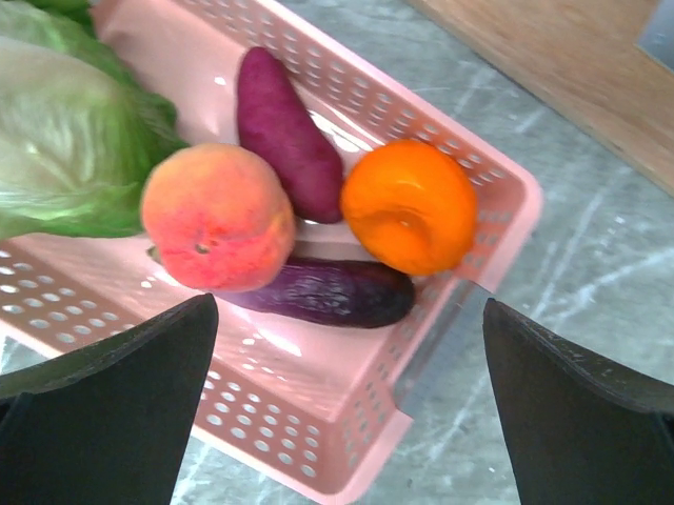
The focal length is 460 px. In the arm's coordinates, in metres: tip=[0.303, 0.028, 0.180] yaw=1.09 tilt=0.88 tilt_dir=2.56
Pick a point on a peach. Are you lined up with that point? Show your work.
Peach: at (216, 207)
Where the gripper would land if lowered straight down: (335, 281)
Error right in the picture ≈ -0.056 m
Error up in the picture ≈ 0.038 m
Picture right, in the arm's axes = (cos(yaw), sin(yaw)) = (cos(1.09), sin(1.09)) = (0.462, 0.887)
Picture up, in the arm's axes = (-sin(yaw), cos(yaw)) = (-0.887, 0.462)
Move = error right × picture right + error up × picture up = -0.056 × (0.462, 0.887) + 0.038 × (-0.887, 0.462) = (-0.060, -0.032) m
Target = tip + move = (0.303, 0.028) + (-0.060, -0.032) = (0.243, -0.004) m
Length of the move = √((-0.060)² + (-0.032)²) = 0.068 m
Lined up (within 0.02 m)? 0.068 ≥ 0.02, so no
